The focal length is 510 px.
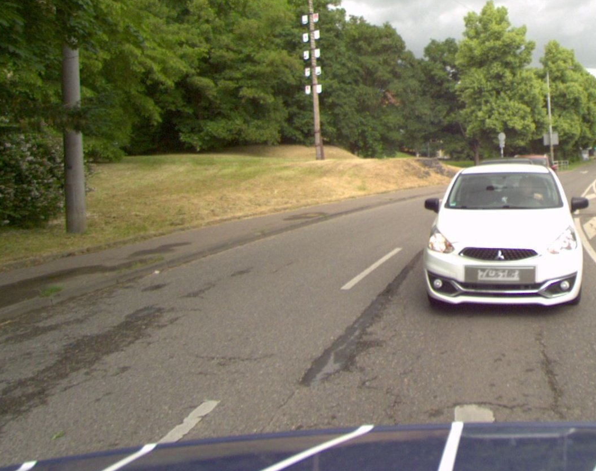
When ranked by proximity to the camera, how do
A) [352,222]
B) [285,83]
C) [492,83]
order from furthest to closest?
[285,83]
[492,83]
[352,222]

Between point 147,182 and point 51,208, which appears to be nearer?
point 51,208

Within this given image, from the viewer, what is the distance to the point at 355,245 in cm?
1052

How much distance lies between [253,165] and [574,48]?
52689 mm

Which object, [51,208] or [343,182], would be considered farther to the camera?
[343,182]

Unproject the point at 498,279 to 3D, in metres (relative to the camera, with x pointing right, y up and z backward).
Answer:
(1.80, -0.43, -4.47)

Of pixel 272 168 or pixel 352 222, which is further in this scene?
pixel 272 168

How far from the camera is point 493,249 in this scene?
4658mm

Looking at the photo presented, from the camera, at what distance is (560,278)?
4.37 m

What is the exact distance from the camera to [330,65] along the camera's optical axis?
47.7 m

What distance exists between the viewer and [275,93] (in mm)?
48191

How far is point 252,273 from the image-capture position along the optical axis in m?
8.80

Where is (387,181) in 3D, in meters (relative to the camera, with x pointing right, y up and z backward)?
(4.45, 2.59, -25.49)

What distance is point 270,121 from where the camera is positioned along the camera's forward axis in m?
42.0

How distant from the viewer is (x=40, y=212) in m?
12.6

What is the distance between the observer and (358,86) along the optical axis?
4945cm

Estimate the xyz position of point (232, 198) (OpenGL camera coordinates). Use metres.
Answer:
(-1.88, 1.23, -17.99)

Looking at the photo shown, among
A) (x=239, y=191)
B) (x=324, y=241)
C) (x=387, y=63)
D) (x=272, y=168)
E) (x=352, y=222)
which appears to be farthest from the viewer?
(x=387, y=63)

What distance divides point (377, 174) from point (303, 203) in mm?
8967

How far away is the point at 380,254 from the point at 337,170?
17.8 meters

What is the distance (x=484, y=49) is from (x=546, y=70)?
60.0 feet

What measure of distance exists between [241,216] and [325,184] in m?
8.04

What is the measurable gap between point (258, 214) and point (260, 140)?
2514 centimetres
